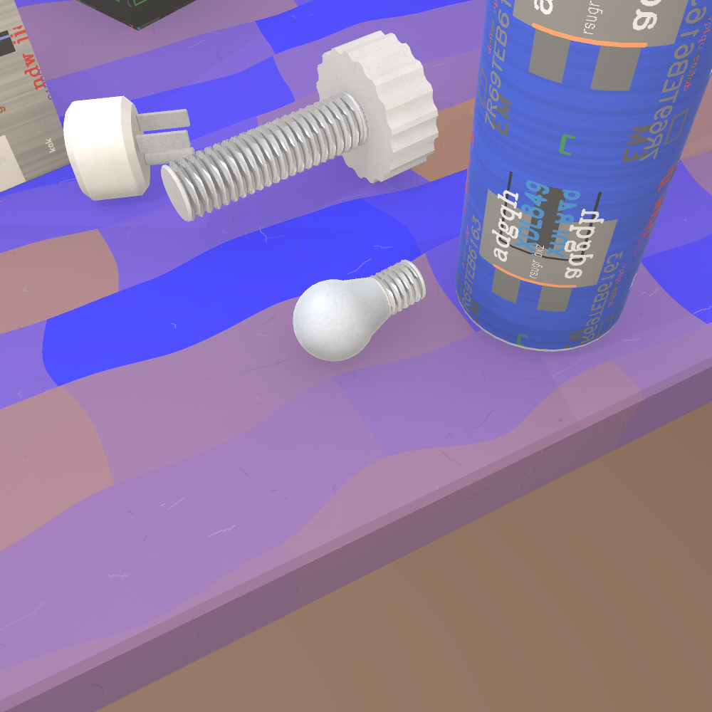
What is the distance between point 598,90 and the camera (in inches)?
6.28

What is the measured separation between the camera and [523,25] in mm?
159

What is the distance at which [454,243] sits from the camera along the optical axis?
263 mm

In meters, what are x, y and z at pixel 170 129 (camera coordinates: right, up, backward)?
(-0.075, 0.091, -0.307)

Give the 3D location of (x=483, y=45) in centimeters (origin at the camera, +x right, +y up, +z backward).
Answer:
(3.0, 7.2, -17.8)

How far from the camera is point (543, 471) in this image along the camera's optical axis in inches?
8.92

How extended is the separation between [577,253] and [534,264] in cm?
1.2

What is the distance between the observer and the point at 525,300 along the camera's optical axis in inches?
8.38

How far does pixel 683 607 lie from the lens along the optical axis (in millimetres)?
809

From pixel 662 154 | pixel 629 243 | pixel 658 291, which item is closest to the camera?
pixel 662 154

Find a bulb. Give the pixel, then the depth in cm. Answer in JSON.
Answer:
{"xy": [353, 310], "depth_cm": 21.6}

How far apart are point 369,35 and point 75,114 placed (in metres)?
0.10

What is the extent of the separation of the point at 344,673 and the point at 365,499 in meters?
0.64

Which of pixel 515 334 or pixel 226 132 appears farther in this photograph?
pixel 226 132

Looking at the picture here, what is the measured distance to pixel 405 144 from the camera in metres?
0.26

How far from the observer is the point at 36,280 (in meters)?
0.26

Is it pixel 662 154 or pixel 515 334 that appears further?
pixel 515 334

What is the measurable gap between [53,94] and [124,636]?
0.789 feet
